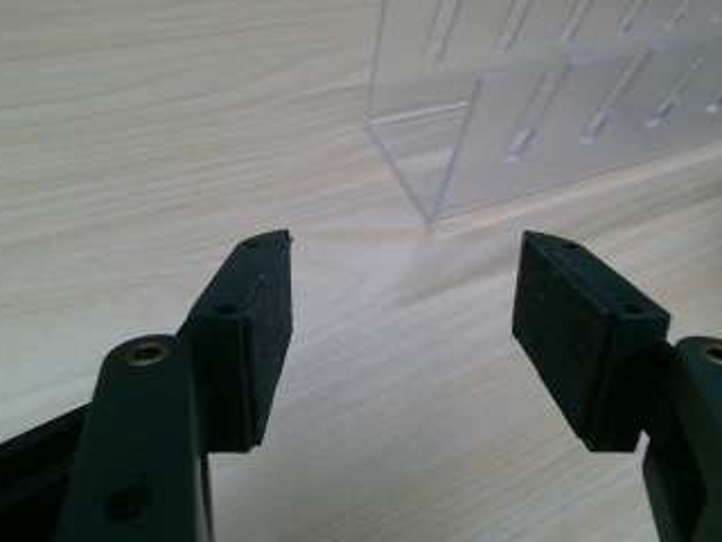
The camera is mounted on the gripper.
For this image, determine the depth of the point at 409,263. 18.7 cm
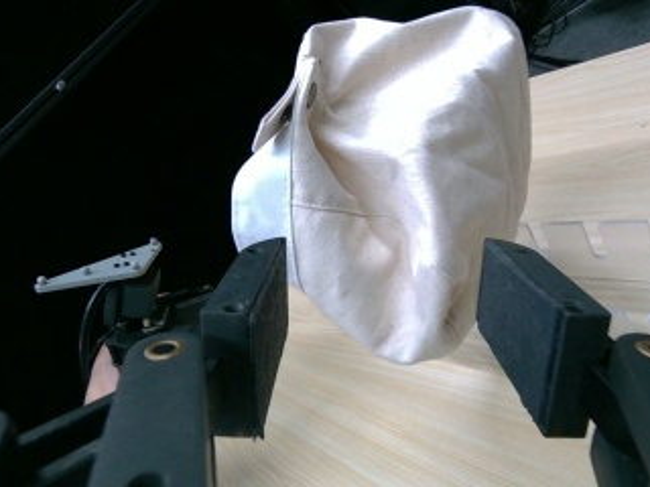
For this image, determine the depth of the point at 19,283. 107.0 cm
